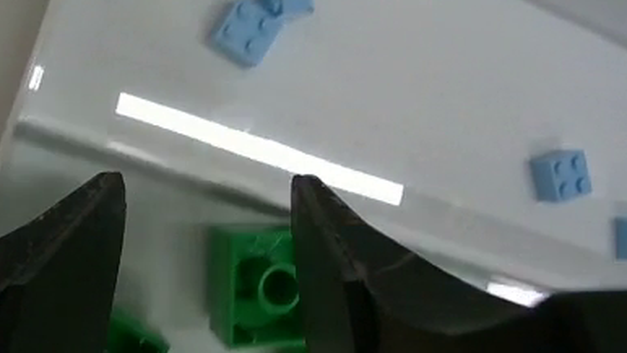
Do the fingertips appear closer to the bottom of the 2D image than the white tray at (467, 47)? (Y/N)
Y
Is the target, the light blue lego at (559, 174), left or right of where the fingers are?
right
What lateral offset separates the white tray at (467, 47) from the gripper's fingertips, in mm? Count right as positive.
87
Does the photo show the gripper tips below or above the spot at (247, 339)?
above
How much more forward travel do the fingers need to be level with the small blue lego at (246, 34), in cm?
5.8
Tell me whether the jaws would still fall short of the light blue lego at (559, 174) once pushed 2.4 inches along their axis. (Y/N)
N
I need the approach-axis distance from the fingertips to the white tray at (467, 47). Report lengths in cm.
8.0
